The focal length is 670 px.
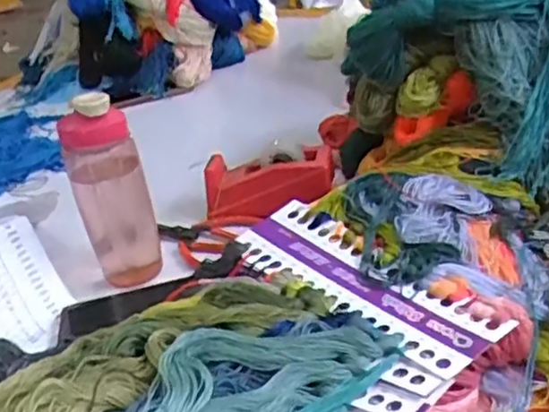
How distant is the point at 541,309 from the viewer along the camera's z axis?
51.7 centimetres

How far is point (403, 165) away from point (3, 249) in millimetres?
397

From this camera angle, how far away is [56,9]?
1.38 m

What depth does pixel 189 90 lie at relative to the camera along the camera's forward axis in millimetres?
1274

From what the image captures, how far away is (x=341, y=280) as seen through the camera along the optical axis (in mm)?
543

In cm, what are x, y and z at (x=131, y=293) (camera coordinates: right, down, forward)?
(-14.6, 8.9, 69.3)

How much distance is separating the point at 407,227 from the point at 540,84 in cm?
21.8

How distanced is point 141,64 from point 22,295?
709 mm

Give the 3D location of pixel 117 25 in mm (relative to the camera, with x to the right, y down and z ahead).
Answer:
(-286, -330, 1243)

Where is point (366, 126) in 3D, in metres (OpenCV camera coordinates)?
(0.108, -0.093, 0.780)

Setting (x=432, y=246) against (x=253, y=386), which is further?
(x=432, y=246)

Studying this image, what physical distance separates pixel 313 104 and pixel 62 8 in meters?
0.59

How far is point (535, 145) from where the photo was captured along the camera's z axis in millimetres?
651

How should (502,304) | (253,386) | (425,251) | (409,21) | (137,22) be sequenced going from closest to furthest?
(253,386), (502,304), (425,251), (409,21), (137,22)

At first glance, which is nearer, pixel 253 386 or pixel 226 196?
pixel 253 386

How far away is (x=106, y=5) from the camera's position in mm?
1235

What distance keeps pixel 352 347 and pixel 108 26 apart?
0.97 metres

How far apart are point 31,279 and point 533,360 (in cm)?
46.5

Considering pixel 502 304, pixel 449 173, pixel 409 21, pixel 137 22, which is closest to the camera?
pixel 502 304

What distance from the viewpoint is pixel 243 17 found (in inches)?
56.35

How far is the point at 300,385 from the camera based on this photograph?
437 millimetres

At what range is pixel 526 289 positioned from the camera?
1.760 feet
